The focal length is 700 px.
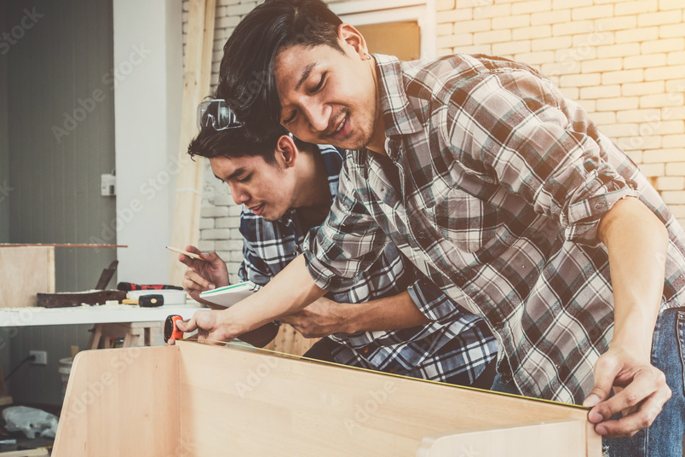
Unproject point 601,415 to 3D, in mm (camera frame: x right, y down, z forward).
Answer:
(348, 252, 951)

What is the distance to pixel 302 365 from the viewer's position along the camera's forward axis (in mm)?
1426

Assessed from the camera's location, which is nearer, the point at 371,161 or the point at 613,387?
the point at 613,387

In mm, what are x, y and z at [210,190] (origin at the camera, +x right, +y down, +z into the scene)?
(-668, -192, 3542)

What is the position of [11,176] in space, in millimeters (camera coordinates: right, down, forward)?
(-2254, -351, 4724)

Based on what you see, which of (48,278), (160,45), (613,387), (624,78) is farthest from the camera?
(160,45)

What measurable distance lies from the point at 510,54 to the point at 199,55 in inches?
60.1

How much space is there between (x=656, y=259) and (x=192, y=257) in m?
1.78

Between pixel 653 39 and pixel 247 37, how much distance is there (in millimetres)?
1478

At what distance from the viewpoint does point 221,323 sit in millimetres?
1978

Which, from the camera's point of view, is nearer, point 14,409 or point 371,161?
point 371,161

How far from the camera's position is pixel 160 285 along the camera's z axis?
3.37 metres

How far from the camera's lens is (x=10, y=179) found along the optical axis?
4728 mm

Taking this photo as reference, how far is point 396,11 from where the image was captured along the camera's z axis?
2.78 m

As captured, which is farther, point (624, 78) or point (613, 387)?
point (624, 78)

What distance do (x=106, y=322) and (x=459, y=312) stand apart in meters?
1.94

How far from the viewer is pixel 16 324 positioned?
108 inches

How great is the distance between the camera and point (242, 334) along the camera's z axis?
2010 millimetres

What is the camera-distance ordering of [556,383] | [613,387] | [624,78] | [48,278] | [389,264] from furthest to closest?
[48,278], [624,78], [389,264], [556,383], [613,387]

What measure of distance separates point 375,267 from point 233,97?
2.01 ft

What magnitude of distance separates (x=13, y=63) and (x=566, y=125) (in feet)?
14.1

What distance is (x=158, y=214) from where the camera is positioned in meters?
3.74

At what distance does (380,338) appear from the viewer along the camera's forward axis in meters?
1.98
